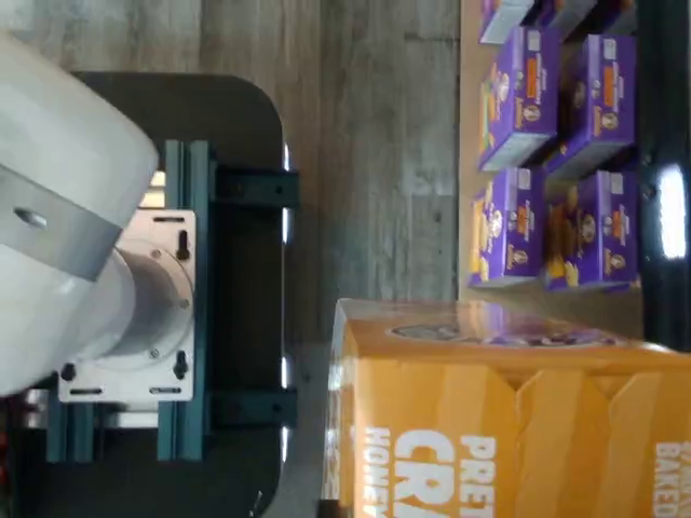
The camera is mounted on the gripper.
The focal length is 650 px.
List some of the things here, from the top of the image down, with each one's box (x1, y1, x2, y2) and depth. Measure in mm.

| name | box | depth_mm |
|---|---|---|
| purple box | [479, 27, 559, 171] | 839 |
| purple box | [544, 36, 636, 180] | 841 |
| purple box | [478, 168, 544, 287] | 815 |
| purple box | [545, 171, 638, 290] | 849 |

